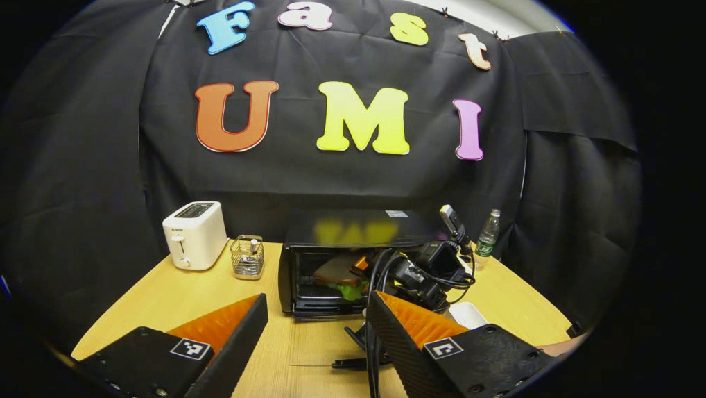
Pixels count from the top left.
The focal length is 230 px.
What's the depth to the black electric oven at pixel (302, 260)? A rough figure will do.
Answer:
0.36 metres
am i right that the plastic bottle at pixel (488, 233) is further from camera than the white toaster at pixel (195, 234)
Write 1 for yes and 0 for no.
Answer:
1
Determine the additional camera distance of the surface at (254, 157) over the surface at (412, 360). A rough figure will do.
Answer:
0.57 metres
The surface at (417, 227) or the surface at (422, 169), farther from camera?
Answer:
The surface at (422, 169)
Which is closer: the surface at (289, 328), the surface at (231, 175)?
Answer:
The surface at (289, 328)
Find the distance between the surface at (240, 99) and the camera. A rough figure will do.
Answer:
0.60 metres
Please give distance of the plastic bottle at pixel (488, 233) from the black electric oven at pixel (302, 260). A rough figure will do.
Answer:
0.51 metres
